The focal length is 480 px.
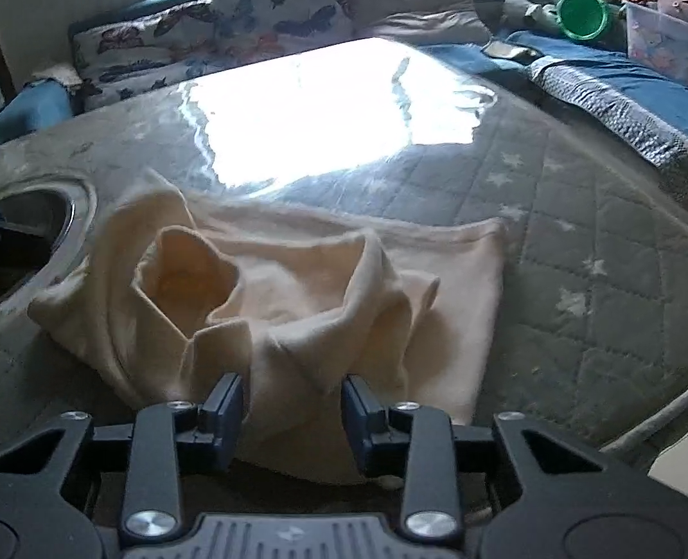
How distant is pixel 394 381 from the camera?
0.174 metres

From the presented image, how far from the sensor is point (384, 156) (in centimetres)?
40.2

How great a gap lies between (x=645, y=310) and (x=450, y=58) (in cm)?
155.8

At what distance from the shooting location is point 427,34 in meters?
1.702

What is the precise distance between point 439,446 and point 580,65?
1803mm

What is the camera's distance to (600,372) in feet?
0.718

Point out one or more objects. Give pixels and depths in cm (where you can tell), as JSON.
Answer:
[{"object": "green plastic basin", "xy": [582, 14], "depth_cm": 165.6}, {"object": "grey quilted star-print mattress", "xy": [579, 235], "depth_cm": 30.0}, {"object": "plain grey pillow", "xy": [419, 0], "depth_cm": 177.4}, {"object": "clear storage box", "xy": [672, 42]}]

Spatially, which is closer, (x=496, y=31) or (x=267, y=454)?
(x=267, y=454)

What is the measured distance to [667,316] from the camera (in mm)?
239

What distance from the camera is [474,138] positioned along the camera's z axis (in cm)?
41.7

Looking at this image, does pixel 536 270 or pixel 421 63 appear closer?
pixel 536 270

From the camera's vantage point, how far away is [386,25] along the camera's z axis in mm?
1755

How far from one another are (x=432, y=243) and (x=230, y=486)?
185mm

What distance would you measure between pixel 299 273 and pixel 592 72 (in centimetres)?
163.7

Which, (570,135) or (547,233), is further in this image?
(570,135)

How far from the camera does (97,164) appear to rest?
0.468 meters

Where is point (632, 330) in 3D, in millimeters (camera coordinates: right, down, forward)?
(165, 29, 236)

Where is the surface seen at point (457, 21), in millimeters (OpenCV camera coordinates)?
(496, -1061, 1746)
